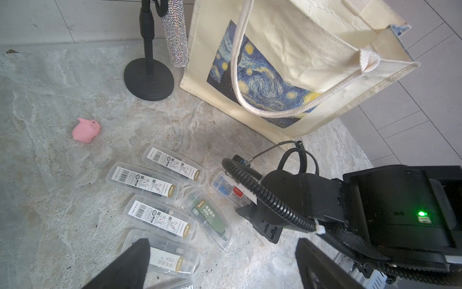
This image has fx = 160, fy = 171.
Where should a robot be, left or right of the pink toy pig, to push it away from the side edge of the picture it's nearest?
left

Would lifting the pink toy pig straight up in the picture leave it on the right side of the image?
no

